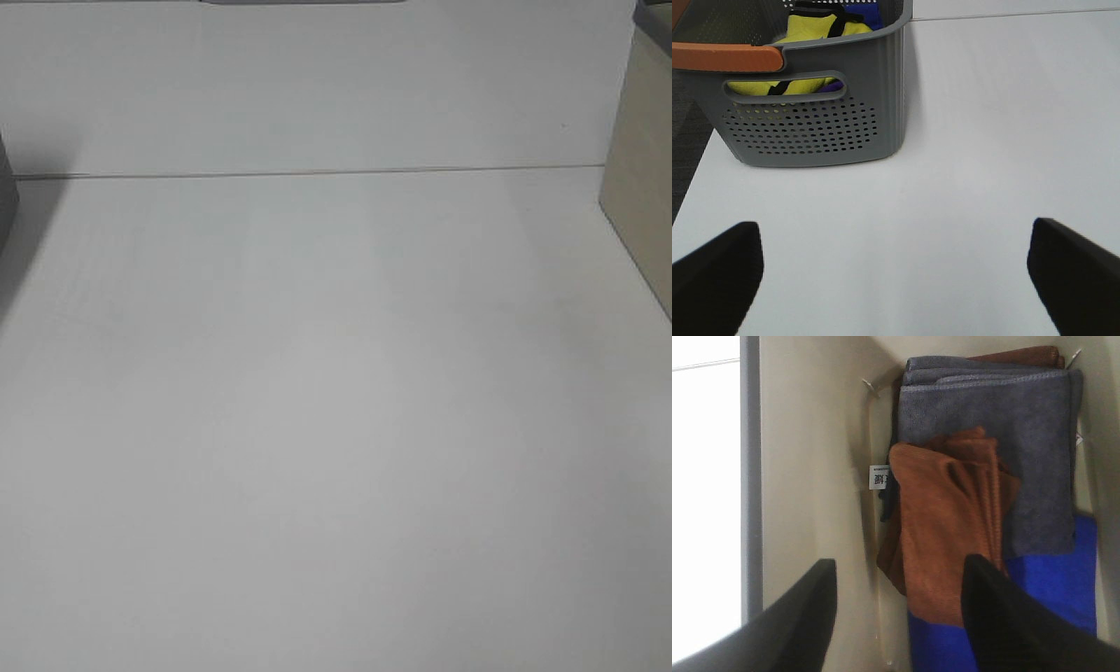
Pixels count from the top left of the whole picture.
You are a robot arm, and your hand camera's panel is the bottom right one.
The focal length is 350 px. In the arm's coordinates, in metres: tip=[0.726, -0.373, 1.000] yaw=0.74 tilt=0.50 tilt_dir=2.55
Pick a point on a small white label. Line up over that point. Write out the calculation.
Small white label: pixel (877, 478)
Spot straight below the gripper: (918, 554)
Gap right in the image ≈ -0.044 m
Gap up in the image ≈ 0.074 m
Image right, in the arm's axes = (cos(yaw), sin(yaw)) = (cos(0.74), sin(0.74)) = (0.738, 0.674)
Image up, in the arm's axes = (-sin(yaw), cos(yaw)) = (-0.674, 0.738)
Move = gap right × image right + gap up × image up = -0.044 × (0.738, 0.674) + 0.074 × (-0.674, 0.738) = (-0.082, 0.025) m
New position = tip + move = (0.726, -0.373) + (-0.082, 0.025) = (0.644, -0.348) m
Length of the move = √((-0.082)² + 0.025²) = 0.086 m
Lined up before the move (within 0.02 m)? 0.086 ≥ 0.02, so no
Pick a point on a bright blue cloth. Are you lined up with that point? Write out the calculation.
Bright blue cloth: pixel (1050, 594)
Spot straight below the gripper: (918, 554)
Gap right in the image ≈ 0.113 m
Gap up in the image ≈ -0.035 m
Image right, in the arm's axes = (cos(yaw), sin(yaw)) = (cos(0.74), sin(0.74)) = (0.738, 0.674)
Image up, in the arm's axes = (-sin(yaw), cos(yaw)) = (-0.674, 0.738)
Move = gap right × image right + gap up × image up = 0.113 × (0.738, 0.674) + (-0.035) × (-0.674, 0.738) = (0.107, 0.050) m
New position = tip + move = (0.726, -0.373) + (0.107, 0.050) = (0.833, -0.323) m
Length of the move = √(0.107² + 0.050²) = 0.118 m
Lined up (within 0.02 m)? 0.118 ≥ 0.02, so no
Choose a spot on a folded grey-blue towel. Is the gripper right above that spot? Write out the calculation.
Folded grey-blue towel: pixel (1022, 426)
Spot straight below the gripper: (918, 554)
Gap right in the image ≈ 0.093 m
Gap up in the image ≈ 0.112 m
Image right, in the arm's axes = (cos(yaw), sin(yaw)) = (cos(0.74), sin(0.74)) = (0.738, 0.674)
Image up, in the arm's axes = (-sin(yaw), cos(yaw)) = (-0.674, 0.738)
Move = gap right × image right + gap up × image up = 0.093 × (0.738, 0.674) + 0.112 × (-0.674, 0.738) = (-0.007, 0.145) m
New position = tip + move = (0.726, -0.373) + (-0.007, 0.145) = (0.719, -0.228) m
Length of the move = √((-0.007)² + 0.145²) = 0.145 m
Lined up (within 0.02 m)? 0.145 ≥ 0.02, so no
